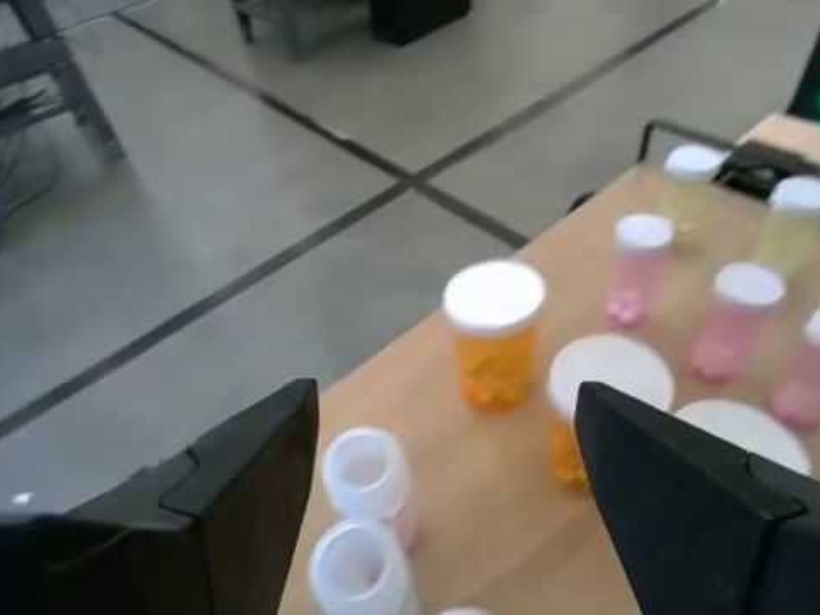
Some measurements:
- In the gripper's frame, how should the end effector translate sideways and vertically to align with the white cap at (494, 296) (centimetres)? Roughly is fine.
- 3 cm to the right, then 2 cm down
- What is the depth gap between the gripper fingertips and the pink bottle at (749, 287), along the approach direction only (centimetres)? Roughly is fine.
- 14 cm
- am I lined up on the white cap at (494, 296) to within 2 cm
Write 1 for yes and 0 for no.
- 0
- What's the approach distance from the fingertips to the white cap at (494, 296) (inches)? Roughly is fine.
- 5 in
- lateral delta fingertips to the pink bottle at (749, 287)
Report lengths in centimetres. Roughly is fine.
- 14 cm to the right
